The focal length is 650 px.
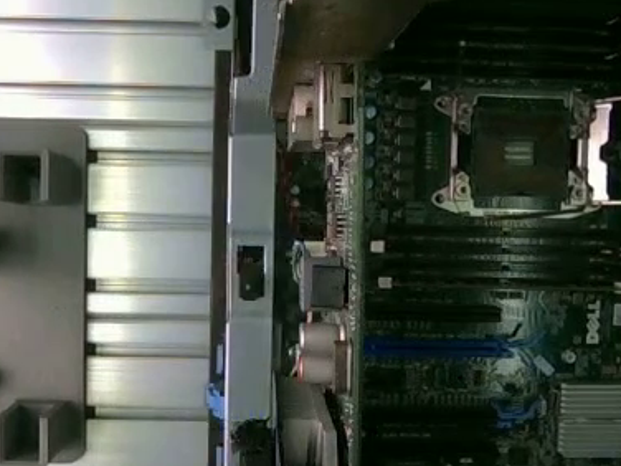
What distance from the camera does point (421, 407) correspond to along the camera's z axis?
0.389 m

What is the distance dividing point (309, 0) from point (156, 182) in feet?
1.010

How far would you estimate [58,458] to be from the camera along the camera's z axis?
382mm

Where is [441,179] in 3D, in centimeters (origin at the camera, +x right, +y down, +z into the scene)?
(7.7, -3.1, 39.0)

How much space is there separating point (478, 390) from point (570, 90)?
0.612 ft

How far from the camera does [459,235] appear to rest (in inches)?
15.36

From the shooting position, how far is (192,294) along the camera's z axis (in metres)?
0.397

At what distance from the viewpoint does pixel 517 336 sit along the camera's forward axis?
15.50 inches

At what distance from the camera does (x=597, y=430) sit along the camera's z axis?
39.2 centimetres

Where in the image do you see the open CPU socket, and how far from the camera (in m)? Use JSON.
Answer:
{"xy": [511, 151], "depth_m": 0.393}

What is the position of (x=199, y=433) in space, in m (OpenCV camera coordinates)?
(-0.069, 0.125, 0.395)

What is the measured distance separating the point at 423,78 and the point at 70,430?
0.983ft

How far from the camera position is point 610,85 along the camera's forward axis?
39.7 centimetres

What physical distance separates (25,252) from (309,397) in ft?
0.987

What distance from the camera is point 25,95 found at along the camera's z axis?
392mm
